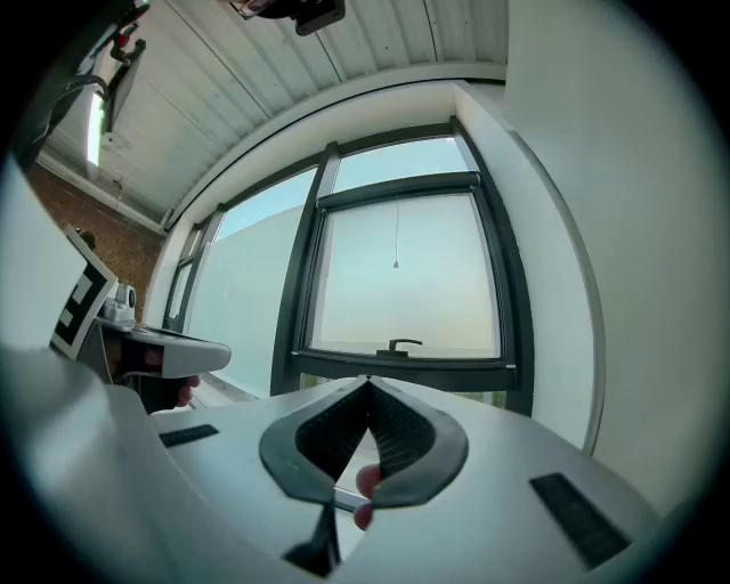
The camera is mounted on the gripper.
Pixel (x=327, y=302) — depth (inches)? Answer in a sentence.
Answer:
The depth of pixel (x=327, y=302) is 31.0 in.
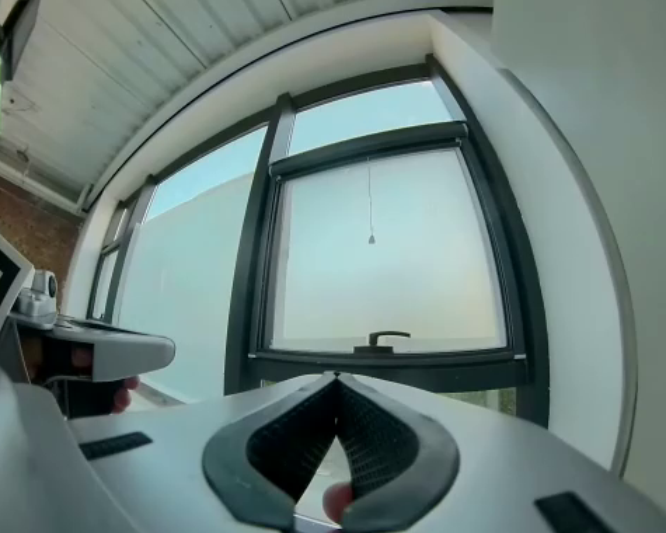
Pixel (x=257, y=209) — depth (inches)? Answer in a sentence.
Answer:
The depth of pixel (x=257, y=209) is 32.5 in.
